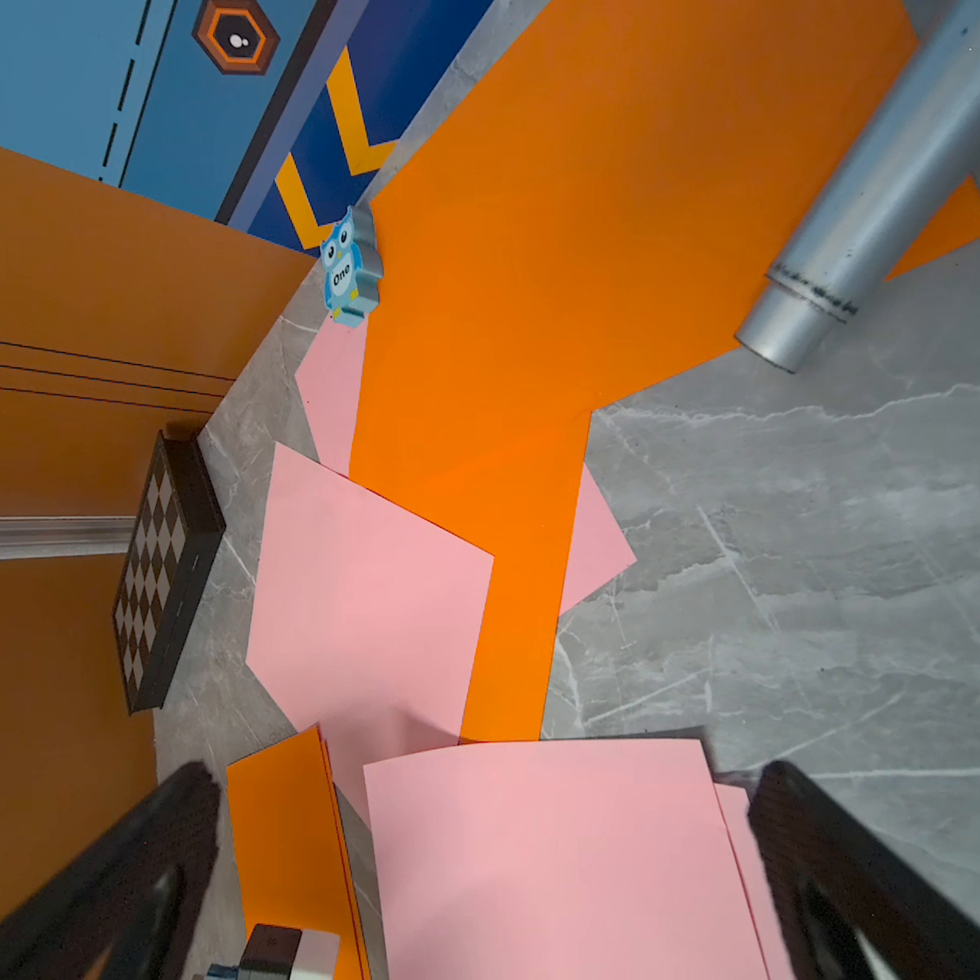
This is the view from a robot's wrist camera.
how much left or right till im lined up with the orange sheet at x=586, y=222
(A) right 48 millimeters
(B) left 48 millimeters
A
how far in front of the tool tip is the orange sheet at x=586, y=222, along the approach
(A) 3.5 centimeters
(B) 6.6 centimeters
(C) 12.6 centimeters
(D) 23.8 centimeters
D
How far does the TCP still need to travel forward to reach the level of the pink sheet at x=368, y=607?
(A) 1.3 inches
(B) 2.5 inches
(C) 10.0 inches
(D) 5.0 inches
C
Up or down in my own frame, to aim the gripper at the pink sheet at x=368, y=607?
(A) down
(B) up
A
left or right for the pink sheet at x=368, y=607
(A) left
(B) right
A
